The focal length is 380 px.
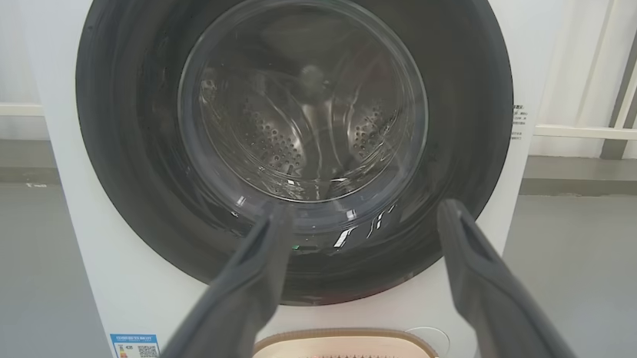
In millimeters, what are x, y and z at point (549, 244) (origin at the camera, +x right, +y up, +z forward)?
(629, -183, 972)

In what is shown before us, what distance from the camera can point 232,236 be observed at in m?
0.48

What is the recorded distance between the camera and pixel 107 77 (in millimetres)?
382

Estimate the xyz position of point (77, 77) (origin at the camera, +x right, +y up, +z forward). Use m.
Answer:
(-0.236, 0.100, 0.390)

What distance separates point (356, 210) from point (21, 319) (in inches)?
27.22

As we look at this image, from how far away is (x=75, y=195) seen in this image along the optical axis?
0.48 m

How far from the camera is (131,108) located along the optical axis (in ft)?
1.32

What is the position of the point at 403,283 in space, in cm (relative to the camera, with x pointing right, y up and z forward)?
(12.2, -14.9, 53.3)

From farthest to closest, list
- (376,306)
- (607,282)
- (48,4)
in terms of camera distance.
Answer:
1. (607,282)
2. (376,306)
3. (48,4)

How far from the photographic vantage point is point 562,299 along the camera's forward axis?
0.79 metres

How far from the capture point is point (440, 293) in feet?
1.77

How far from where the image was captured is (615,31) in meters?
1.19

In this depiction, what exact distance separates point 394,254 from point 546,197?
1026 mm

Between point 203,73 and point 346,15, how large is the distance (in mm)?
170

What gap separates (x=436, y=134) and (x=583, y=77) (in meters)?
1.24

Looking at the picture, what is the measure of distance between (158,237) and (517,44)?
0.47 metres

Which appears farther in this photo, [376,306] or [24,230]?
[24,230]

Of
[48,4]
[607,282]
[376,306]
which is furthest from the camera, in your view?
[607,282]

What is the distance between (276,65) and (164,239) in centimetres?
23.9

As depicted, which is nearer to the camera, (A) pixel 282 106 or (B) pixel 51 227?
(A) pixel 282 106

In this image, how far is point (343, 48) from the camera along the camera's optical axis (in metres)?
0.41

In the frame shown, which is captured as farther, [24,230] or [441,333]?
[24,230]

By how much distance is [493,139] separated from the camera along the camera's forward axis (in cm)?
39.6
